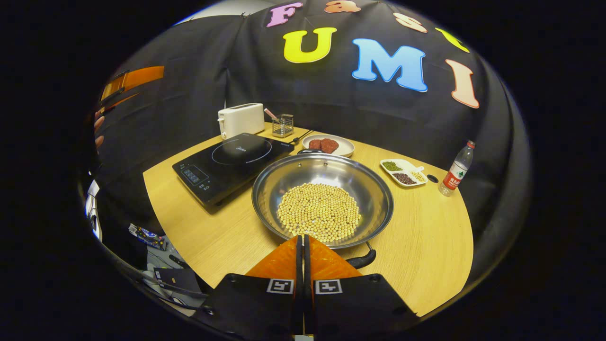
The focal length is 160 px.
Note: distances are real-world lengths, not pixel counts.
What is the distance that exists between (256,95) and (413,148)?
959 millimetres

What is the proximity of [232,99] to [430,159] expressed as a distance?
1.277m

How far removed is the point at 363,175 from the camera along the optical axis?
338 mm

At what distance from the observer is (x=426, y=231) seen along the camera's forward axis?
246mm

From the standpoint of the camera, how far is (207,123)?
3.345ft

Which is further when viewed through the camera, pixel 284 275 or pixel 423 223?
pixel 423 223

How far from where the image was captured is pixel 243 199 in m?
0.323

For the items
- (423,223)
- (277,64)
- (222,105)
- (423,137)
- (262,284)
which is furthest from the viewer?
(222,105)

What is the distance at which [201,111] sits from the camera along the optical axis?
957mm

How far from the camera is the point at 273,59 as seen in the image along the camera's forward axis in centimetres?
64.3

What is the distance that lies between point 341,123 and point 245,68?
30.01 inches

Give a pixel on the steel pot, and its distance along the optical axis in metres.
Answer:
(374, 189), 0.303 metres

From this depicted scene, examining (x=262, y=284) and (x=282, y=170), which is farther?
(x=282, y=170)

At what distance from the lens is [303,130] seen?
0.794 metres

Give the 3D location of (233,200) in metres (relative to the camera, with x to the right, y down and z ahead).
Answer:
(-0.160, 0.069, 0.317)

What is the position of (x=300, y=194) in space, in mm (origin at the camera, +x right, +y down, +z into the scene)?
(-8, 53, 338)

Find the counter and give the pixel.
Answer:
(426, 246)

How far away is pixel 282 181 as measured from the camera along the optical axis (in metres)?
0.342

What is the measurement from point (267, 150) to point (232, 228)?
0.270 metres
